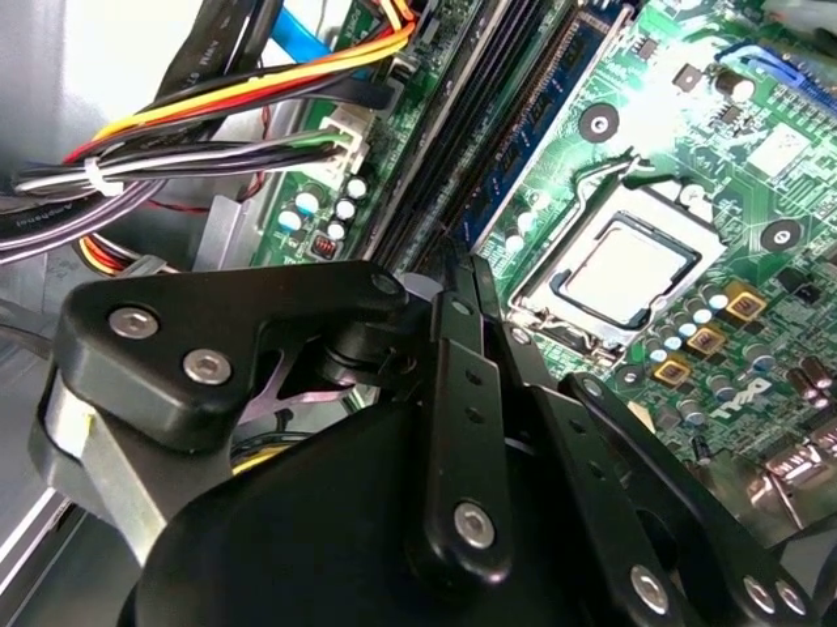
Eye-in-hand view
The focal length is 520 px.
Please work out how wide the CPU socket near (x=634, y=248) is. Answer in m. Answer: 0.066 metres.
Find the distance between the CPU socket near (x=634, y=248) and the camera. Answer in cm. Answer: 17.5 centimetres.
